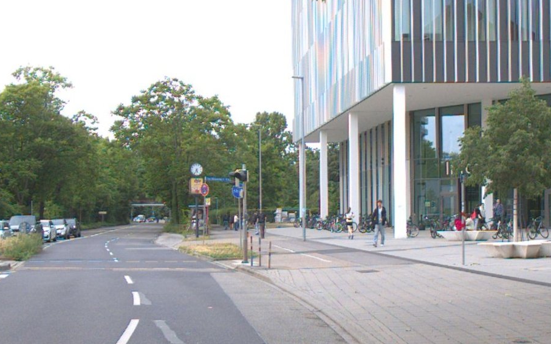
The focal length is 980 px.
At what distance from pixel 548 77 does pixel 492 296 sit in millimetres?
40117

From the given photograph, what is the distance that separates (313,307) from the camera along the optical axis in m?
17.1

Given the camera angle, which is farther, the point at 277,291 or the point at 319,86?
the point at 319,86

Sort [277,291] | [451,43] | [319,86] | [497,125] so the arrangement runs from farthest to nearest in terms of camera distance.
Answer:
[319,86]
[451,43]
[497,125]
[277,291]

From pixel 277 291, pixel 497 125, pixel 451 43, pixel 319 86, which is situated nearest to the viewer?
pixel 277 291

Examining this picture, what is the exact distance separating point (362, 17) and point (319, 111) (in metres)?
18.9

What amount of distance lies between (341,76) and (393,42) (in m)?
14.7

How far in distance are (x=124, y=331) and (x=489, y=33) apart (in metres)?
44.9

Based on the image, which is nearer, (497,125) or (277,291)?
(277,291)

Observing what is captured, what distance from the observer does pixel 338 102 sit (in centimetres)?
6979

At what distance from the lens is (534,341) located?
37.1 ft

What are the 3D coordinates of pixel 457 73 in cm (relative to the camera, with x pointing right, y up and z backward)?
(994, 515, -5419)

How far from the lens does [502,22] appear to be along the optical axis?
180 feet

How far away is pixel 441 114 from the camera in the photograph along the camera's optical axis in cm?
6721

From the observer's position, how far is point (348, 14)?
65383mm

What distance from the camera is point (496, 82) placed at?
55099mm

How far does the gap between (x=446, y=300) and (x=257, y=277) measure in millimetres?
9454

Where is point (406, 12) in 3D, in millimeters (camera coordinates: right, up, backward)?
(7229, 8371, -54599)

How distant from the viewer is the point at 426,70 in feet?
177

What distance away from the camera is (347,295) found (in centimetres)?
1916

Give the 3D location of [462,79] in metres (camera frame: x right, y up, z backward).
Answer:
(10.26, 4.81, -54.29)

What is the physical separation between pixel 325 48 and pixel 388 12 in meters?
21.1
